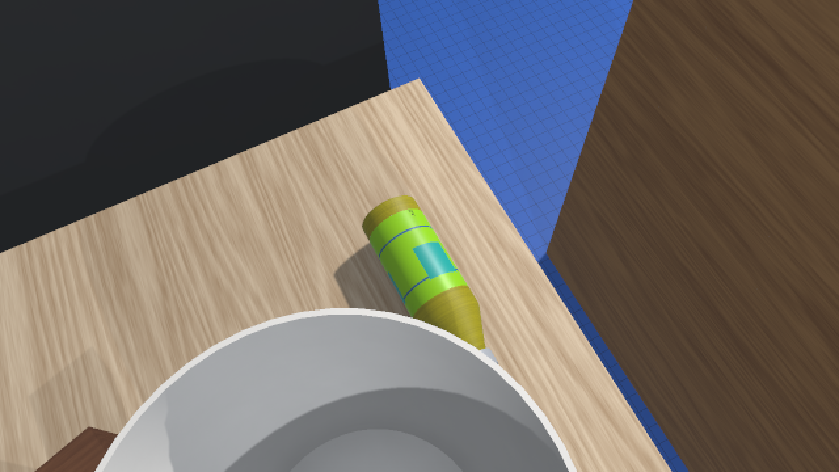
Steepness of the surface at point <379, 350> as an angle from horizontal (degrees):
82 deg
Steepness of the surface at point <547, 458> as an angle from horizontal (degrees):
85 deg
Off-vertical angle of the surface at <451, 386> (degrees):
10 deg
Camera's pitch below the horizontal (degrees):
64 deg
